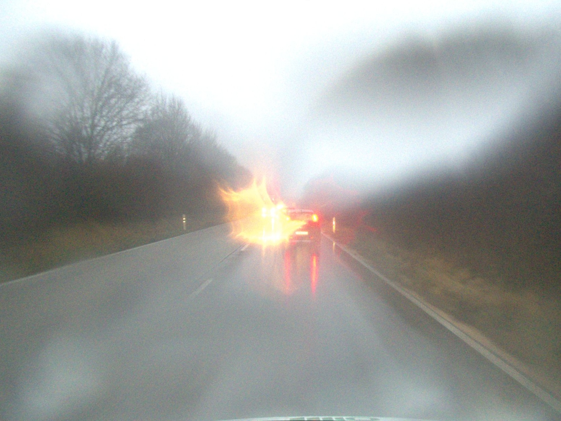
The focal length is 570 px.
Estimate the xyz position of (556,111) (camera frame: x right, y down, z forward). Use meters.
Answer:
(8.49, -2.89, 17.04)

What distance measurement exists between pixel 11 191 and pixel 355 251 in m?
12.2

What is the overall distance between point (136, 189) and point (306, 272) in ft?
55.1

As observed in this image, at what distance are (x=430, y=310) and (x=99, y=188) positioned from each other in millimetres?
24917

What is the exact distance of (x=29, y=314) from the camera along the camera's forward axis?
839 cm

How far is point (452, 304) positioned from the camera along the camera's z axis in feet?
29.9

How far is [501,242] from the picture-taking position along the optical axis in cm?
1711

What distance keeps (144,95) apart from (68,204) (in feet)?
37.5

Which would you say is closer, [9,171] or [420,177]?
[9,171]

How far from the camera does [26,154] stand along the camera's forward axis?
21588 millimetres

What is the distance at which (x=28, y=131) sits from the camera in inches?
930

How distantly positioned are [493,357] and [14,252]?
16501 millimetres

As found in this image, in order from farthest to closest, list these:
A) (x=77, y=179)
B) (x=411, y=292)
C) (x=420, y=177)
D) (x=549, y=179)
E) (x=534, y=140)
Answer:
1. (x=420, y=177)
2. (x=77, y=179)
3. (x=534, y=140)
4. (x=549, y=179)
5. (x=411, y=292)

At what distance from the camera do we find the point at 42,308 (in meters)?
8.86

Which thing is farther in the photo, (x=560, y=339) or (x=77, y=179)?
(x=77, y=179)

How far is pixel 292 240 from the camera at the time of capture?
2330 centimetres

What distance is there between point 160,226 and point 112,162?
20.7 feet

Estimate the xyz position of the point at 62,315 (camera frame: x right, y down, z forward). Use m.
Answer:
(-3.03, 1.39, 8.02)

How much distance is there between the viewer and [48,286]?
36.1ft

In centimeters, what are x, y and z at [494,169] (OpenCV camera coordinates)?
(822, -149, 2142)

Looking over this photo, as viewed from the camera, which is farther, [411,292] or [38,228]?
[38,228]

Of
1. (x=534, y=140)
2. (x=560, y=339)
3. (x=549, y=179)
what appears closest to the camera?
(x=560, y=339)

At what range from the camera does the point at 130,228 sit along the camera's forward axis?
3320 cm
